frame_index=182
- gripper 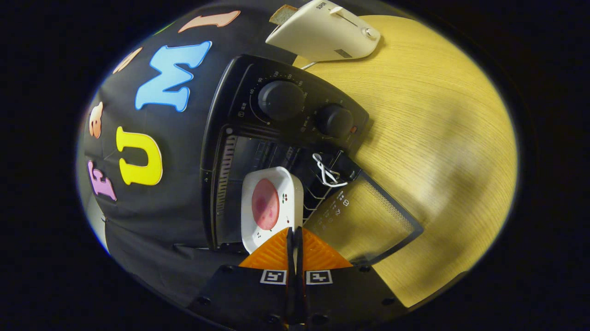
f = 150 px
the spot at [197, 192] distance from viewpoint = 23.8 inches
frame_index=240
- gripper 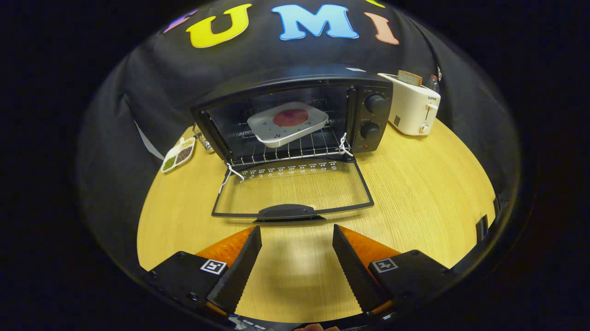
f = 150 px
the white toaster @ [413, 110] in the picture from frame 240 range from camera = 10.4 inches
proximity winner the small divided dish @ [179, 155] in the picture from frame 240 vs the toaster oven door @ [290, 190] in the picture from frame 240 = the toaster oven door
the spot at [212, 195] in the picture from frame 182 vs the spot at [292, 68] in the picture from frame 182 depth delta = 1.7 inches
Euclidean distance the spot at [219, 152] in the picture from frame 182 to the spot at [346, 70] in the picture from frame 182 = 12.0 inches
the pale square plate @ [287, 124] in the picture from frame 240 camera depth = 11.2 inches
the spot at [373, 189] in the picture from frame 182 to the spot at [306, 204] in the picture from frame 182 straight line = 3.7 inches
